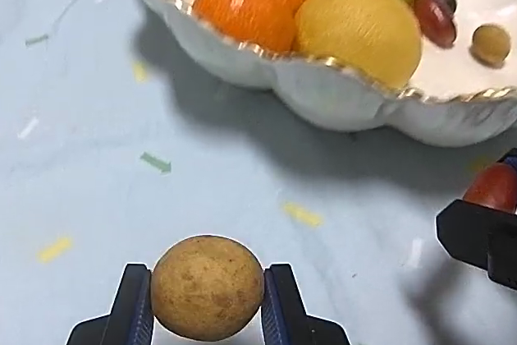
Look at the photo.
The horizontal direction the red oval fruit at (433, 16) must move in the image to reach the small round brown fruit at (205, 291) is left.
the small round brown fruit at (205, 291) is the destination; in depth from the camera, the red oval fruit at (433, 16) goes closer
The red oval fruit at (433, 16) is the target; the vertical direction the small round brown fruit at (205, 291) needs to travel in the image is up.
